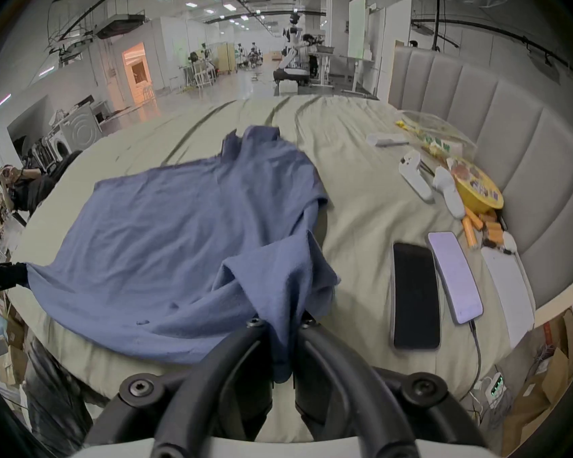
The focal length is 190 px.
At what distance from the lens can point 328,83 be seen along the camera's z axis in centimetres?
325.8

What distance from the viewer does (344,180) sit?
1.211 ft

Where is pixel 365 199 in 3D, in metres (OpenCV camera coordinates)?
(0.148, -0.055, 0.337)

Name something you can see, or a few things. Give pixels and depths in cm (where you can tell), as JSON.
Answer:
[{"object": "padded headboard", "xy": [485, 145]}, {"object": "shirt", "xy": [177, 228], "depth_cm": 29.9}, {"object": "yellow bowl", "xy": [479, 195]}]

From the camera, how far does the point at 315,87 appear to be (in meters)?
3.066

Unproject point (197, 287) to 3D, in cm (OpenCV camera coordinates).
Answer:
(-12.1, 8.0, 23.6)

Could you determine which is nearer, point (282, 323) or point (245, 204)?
point (282, 323)

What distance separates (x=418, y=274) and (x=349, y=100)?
2.943 feet

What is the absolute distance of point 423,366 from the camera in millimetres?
159

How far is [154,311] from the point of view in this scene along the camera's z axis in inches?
8.19

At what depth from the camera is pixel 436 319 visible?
7.52 inches

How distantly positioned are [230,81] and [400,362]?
5.857m

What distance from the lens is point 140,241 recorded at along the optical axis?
0.281 meters

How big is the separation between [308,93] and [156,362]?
362.7 centimetres

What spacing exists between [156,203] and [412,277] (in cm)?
48.3

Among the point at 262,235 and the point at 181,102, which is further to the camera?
the point at 181,102

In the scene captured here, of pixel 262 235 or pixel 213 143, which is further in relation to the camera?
pixel 213 143

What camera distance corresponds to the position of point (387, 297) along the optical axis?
0.224 m
